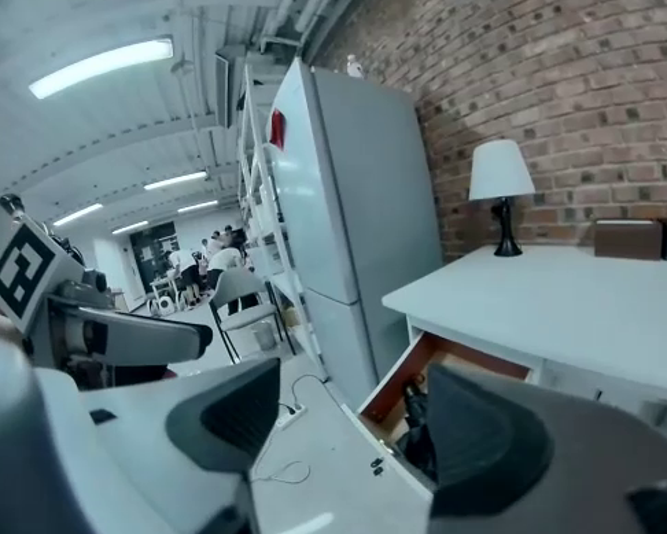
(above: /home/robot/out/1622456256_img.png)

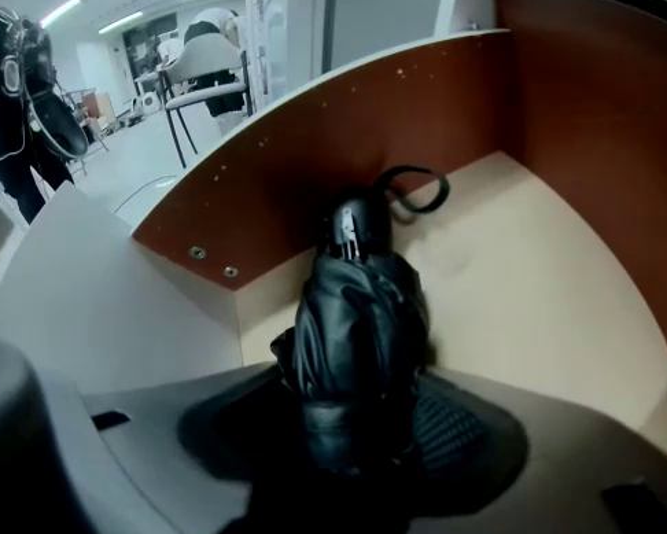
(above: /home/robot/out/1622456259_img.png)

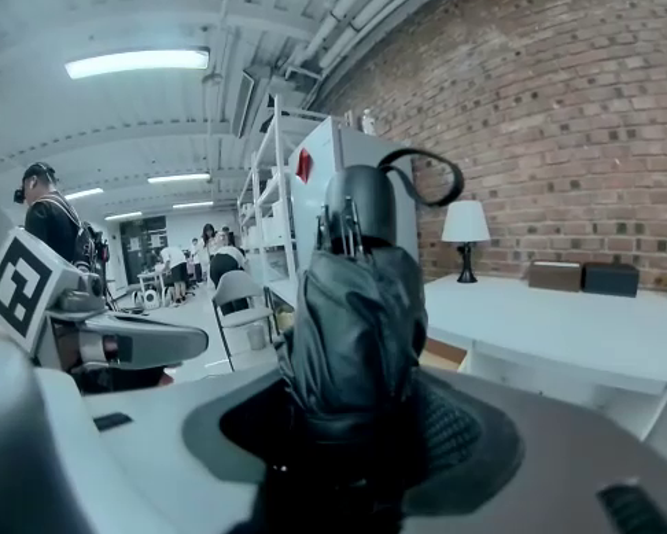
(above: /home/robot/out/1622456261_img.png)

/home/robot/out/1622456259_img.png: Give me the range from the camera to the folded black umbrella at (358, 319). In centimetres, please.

8.2 cm

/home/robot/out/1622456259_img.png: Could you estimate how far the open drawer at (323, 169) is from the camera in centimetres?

10.6 cm

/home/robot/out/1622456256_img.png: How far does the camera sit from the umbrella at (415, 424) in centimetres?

38.2 cm

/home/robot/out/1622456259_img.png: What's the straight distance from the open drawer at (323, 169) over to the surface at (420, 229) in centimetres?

7.0 cm

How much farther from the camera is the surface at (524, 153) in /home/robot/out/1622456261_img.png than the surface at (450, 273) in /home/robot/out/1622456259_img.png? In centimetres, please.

49.8 cm

